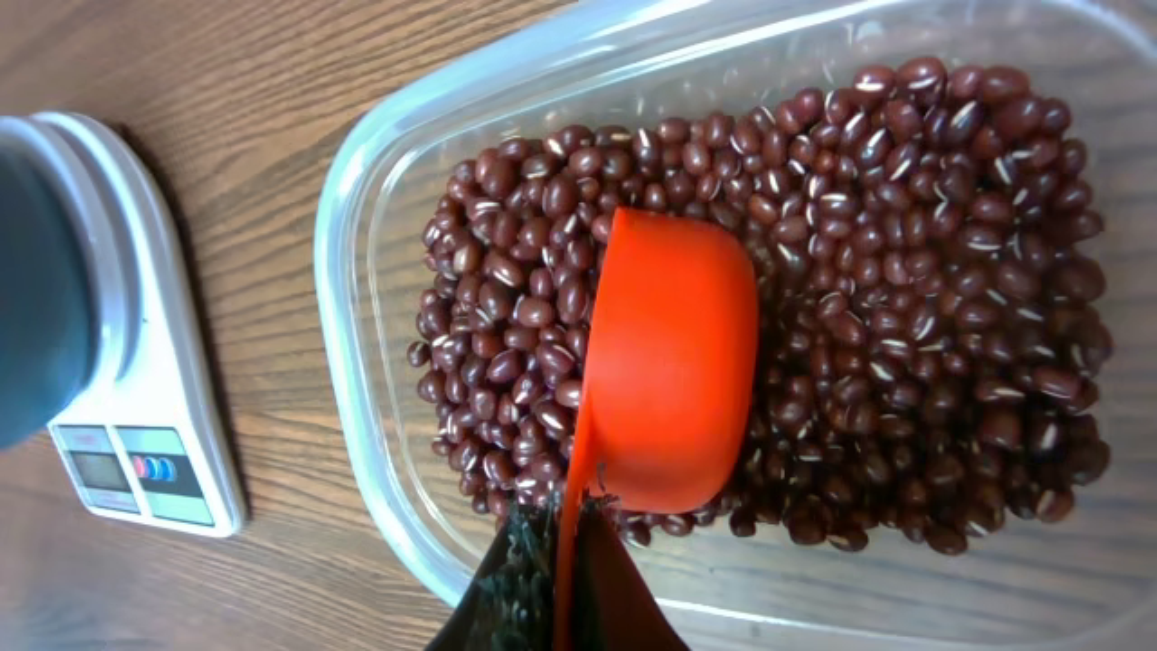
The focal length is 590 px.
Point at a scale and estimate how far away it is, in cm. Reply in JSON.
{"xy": [138, 434], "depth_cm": 29.8}
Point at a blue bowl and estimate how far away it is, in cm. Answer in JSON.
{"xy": [46, 306], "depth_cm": 23.9}
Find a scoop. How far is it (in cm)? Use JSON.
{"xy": [669, 371], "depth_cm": 10.4}
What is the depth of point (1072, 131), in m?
0.12
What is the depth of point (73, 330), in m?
0.25
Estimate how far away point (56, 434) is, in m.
0.35
